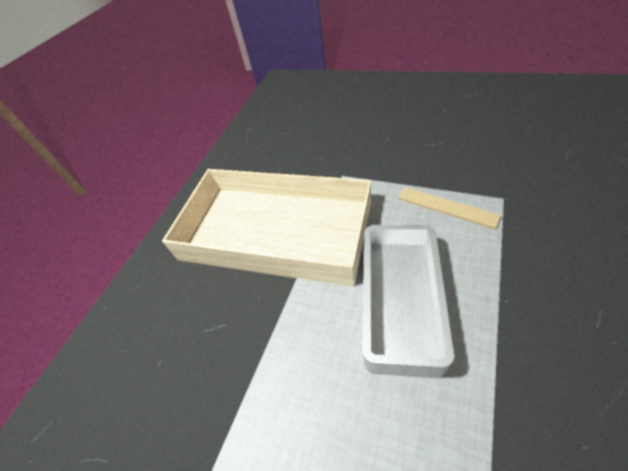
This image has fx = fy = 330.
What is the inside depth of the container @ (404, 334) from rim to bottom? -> 0.03 meters
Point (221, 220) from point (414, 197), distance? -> 0.27 meters
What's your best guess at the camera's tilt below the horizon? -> 51°
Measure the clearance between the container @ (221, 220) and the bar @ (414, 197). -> 0.04 meters
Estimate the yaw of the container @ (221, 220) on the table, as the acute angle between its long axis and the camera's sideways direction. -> 14°
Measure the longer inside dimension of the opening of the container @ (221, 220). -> 0.24 meters
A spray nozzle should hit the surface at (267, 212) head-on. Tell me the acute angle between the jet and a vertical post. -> 0°
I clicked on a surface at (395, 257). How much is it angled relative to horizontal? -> 0°
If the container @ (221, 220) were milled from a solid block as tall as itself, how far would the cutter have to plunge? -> 0.04 meters
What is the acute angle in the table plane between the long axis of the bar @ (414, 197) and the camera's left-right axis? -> 32°
